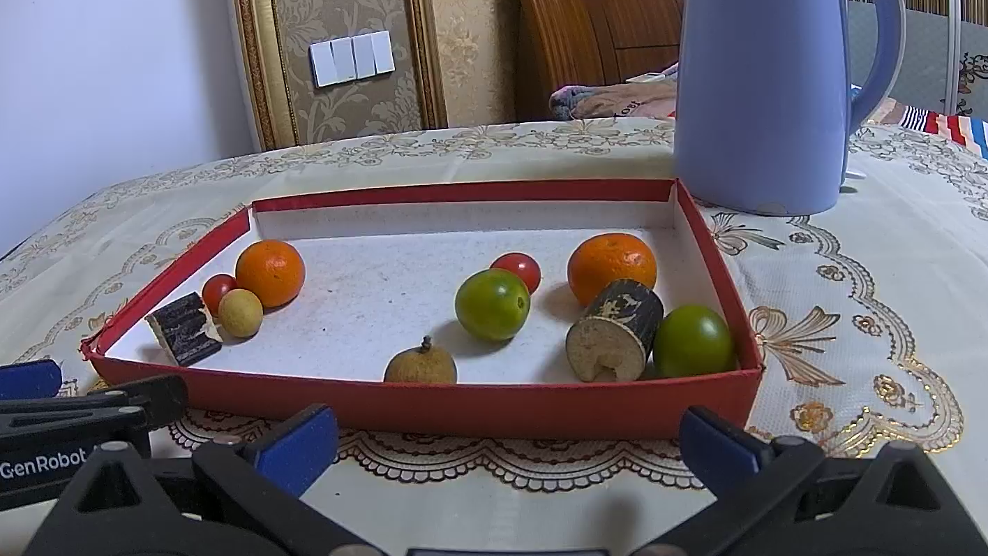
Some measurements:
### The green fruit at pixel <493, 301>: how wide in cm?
It measures about 3.3 centimetres.

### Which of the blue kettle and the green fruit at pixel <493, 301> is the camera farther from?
The blue kettle, by depth.

